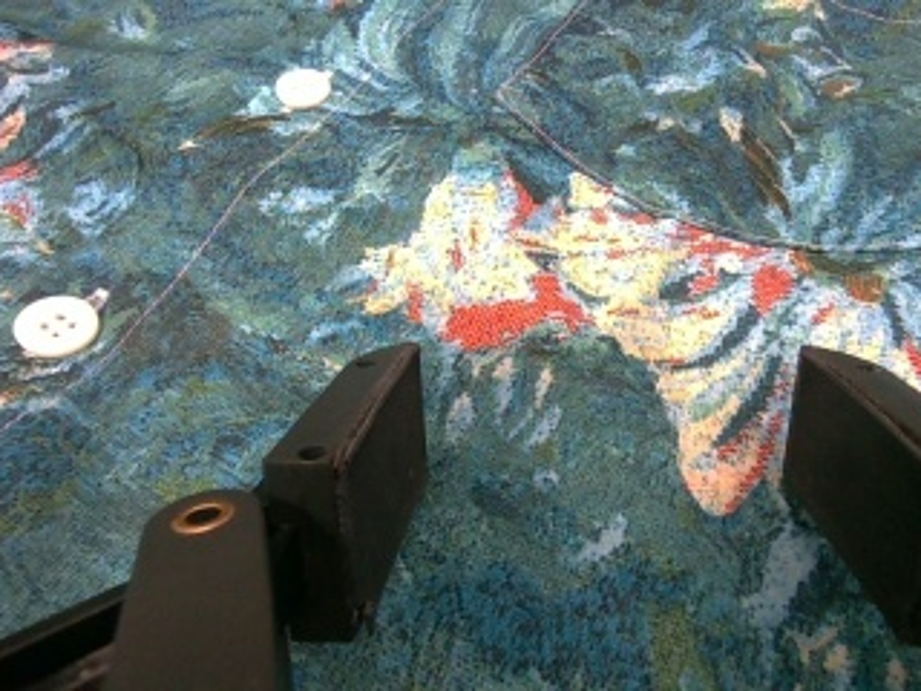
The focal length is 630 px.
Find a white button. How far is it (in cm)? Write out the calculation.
Position in the image: (59, 321)
Edges: (15, 326), (99, 326)
Apparent span = 99 − 15 = 84 px
Actual span ≈ 1.6 cm
Distance from the camera = focal length × actual span / apparent span = 630 × 1.6 / 84 = 12.0 cm
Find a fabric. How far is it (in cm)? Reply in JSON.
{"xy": [617, 194], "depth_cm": 13.5}
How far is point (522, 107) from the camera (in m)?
0.15
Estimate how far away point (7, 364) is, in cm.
11.7
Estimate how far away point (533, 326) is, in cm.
11.9
